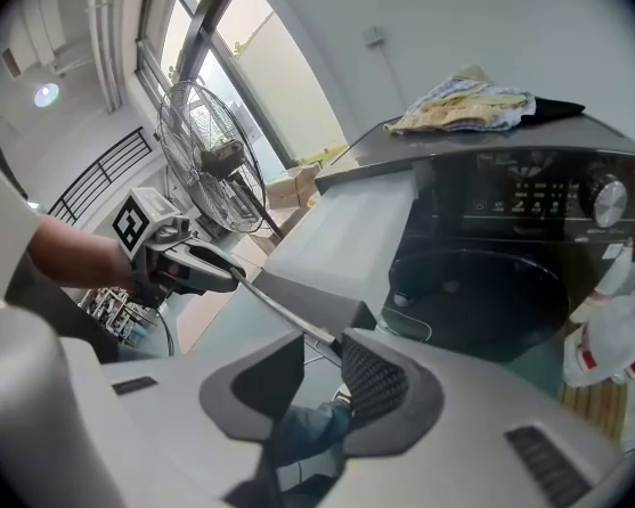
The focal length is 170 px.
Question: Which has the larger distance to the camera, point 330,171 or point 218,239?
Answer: point 218,239

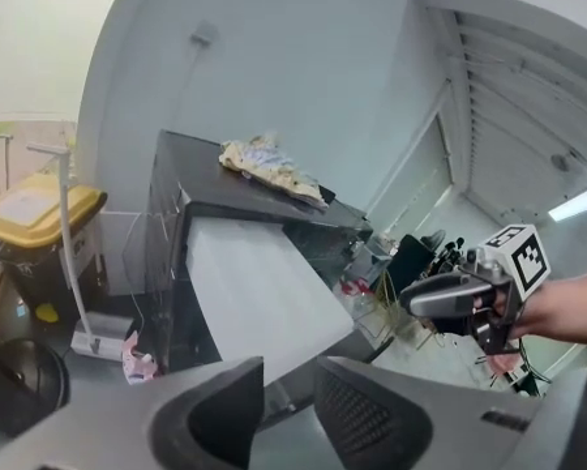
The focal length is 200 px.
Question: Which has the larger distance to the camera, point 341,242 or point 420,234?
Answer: point 420,234

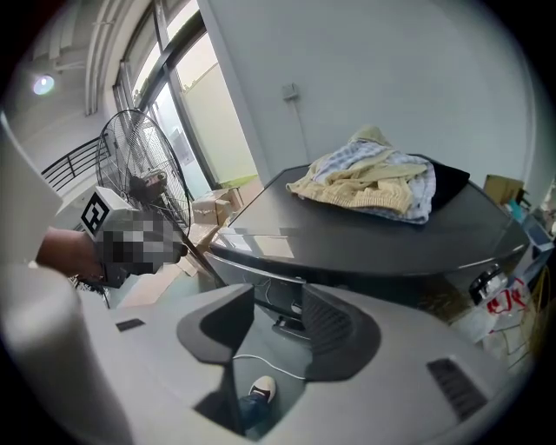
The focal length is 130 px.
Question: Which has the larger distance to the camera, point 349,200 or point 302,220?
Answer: point 302,220

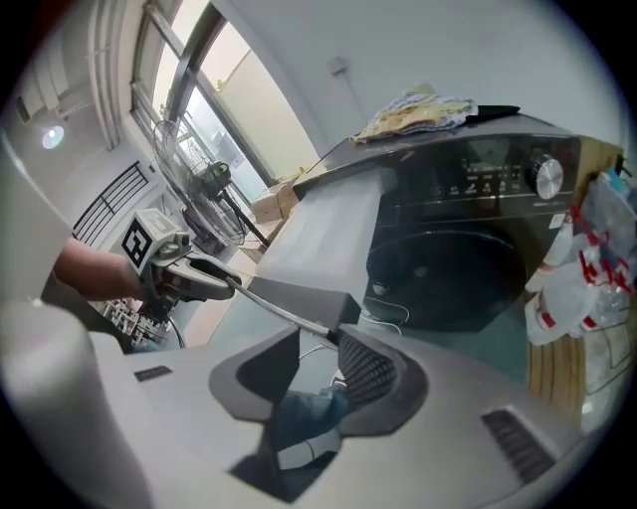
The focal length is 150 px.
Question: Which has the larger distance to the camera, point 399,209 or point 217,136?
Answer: point 217,136

